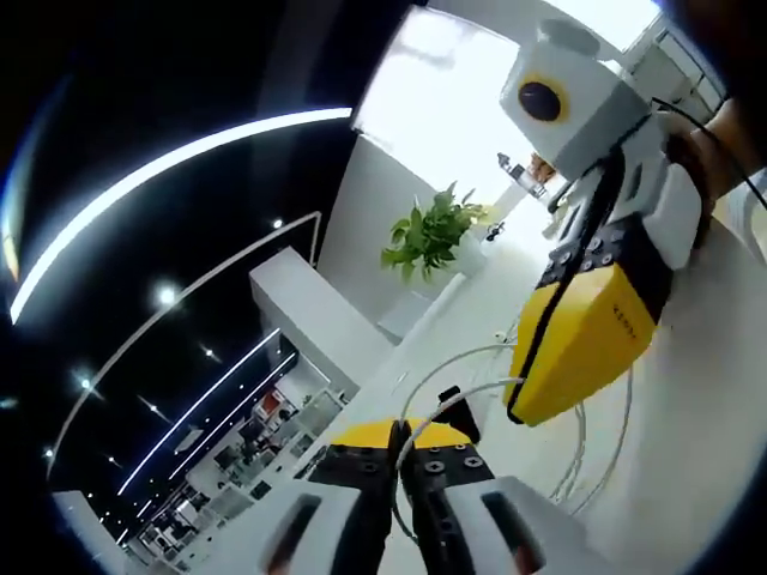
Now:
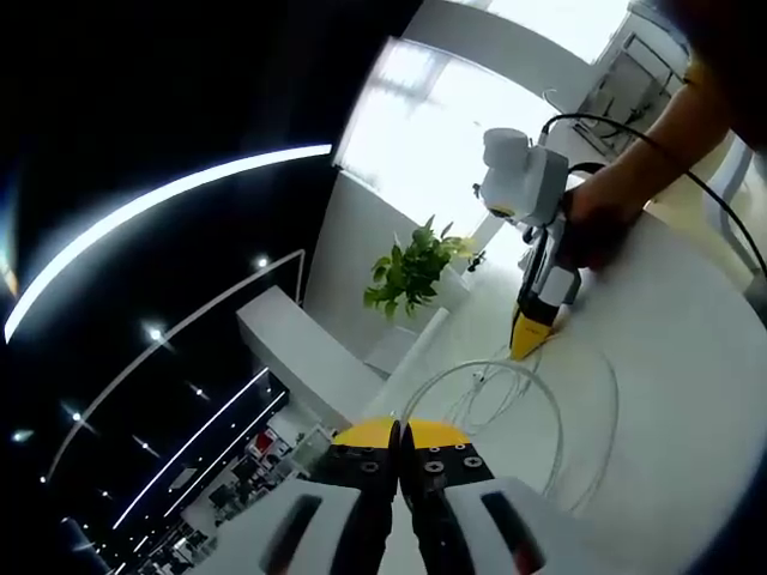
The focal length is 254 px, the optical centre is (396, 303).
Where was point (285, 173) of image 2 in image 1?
[303, 135]
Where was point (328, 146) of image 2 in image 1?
[348, 110]
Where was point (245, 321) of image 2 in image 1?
[257, 282]
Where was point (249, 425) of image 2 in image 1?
[257, 387]
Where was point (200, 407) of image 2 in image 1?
[209, 368]
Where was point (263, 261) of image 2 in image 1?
[277, 223]
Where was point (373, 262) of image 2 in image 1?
[391, 224]
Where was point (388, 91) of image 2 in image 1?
[412, 57]
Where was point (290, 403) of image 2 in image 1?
[299, 364]
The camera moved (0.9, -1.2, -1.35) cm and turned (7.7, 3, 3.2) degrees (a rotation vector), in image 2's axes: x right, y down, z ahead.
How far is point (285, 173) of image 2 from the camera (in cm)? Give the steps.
Match in image 1: (303, 135)
Lens distortion: too large to triangulate
Depth by eye ≈ 227.2 cm
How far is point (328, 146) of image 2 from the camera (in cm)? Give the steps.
Match in image 1: (348, 110)
Lens distortion: too large to triangulate
Depth by eye ≈ 211.5 cm
